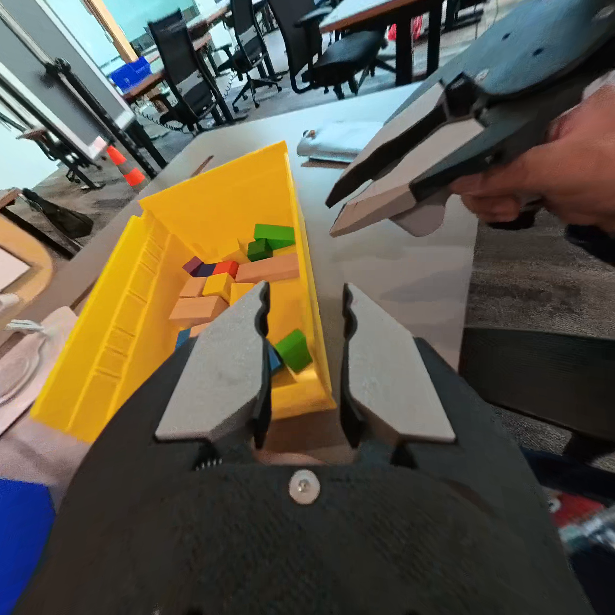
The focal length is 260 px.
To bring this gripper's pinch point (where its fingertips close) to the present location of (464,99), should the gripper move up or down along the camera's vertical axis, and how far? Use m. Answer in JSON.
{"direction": "up", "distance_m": 0.112}

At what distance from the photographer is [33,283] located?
0.980 ft

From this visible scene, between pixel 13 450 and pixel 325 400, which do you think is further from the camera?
pixel 13 450

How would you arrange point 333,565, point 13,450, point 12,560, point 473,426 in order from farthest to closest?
point 13,450
point 12,560
point 473,426
point 333,565

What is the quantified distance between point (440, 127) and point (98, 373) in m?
0.32

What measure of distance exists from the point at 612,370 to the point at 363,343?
0.944 feet

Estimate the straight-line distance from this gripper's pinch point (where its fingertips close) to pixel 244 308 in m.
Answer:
0.05

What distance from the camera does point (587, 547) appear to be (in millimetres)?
165

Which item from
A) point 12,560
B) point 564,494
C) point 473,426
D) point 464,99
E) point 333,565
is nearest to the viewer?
point 333,565

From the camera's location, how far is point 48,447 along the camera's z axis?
29.6 cm

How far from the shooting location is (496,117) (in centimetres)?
12.6

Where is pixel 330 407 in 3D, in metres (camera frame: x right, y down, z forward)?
(0.018, 0.079, 0.203)

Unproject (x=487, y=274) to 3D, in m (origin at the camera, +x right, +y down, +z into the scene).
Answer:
(0.744, -0.139, 1.069)

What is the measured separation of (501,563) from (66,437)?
1.354ft

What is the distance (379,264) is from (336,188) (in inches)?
4.44

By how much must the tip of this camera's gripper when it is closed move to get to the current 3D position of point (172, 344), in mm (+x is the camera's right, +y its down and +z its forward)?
(-164, 59, 161)

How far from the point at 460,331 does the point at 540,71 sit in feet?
0.55

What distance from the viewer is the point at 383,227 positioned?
1.051 ft

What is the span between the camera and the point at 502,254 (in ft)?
3.59

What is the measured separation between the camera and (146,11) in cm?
478.2

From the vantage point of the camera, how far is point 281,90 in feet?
10.88

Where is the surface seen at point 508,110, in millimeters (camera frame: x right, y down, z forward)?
(97, -95, 124)

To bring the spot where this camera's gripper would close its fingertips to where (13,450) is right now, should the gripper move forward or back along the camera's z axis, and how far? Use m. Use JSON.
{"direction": "forward", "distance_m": 0.158}

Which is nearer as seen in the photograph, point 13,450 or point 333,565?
point 333,565

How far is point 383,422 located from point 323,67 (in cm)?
228.2

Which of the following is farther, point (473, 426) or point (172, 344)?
point (172, 344)

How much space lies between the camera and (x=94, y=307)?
0.24m
